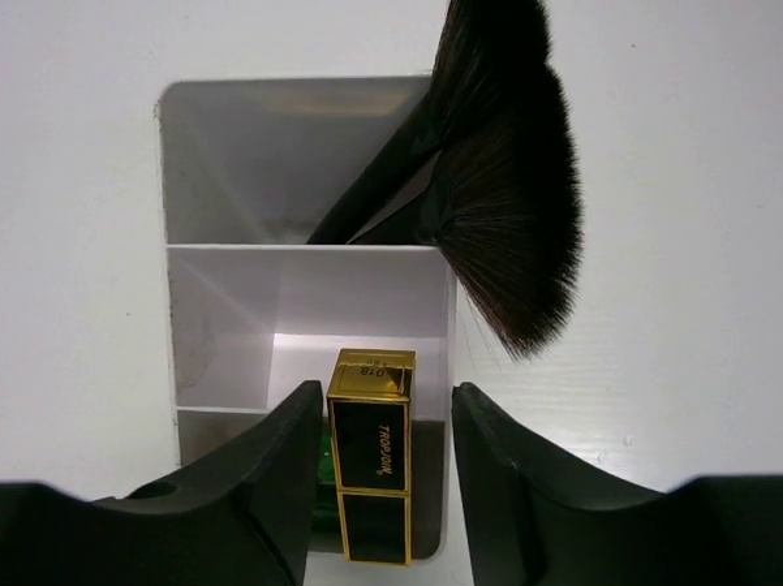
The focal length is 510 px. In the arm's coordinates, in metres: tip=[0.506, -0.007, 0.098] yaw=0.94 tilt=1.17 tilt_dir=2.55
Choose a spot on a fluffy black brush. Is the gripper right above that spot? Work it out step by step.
Fluffy black brush: pixel (498, 207)
Spot straight below the gripper: (386, 393)
Error right in the picture ≈ 0.031 m
Error up in the picture ≈ 0.040 m
Picture right, in the arm's axes = (cos(yaw), sin(yaw)) = (cos(0.94), sin(0.94)) = (0.590, 0.808)
Picture up, in the arm's axes = (-sin(yaw), cos(yaw)) = (-0.808, 0.590)
Move = error right × picture right + error up × picture up = 0.031 × (0.590, 0.808) + 0.040 × (-0.808, 0.590) = (-0.014, 0.049) m
Target = tip + move = (0.506, -0.007) + (-0.014, 0.049) = (0.492, 0.042) m
Distance to move = √((-0.014)² + 0.049²) = 0.051 m
Lined up (within 0.02 m)? 0.051 ≥ 0.02, so no
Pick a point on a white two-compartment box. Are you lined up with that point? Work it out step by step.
White two-compartment box: pixel (261, 155)
Spot straight below the gripper: (386, 393)
Error right in the picture ≈ -0.048 m
Error up in the picture ≈ 0.091 m
Picture right, in the arm's axes = (cos(yaw), sin(yaw)) = (cos(0.94), sin(0.94)) = (0.590, 0.808)
Picture up, in the arm's axes = (-sin(yaw), cos(yaw)) = (-0.808, 0.590)
Move = error right × picture right + error up × picture up = -0.048 × (0.590, 0.808) + 0.091 × (-0.808, 0.590) = (-0.102, 0.015) m
Target = tip + move = (0.506, -0.007) + (-0.102, 0.015) = (0.404, 0.008) m
Distance to move = √((-0.102)² + 0.015²) = 0.103 m
Lined up (within 0.02 m)? 0.103 ≥ 0.02, so no
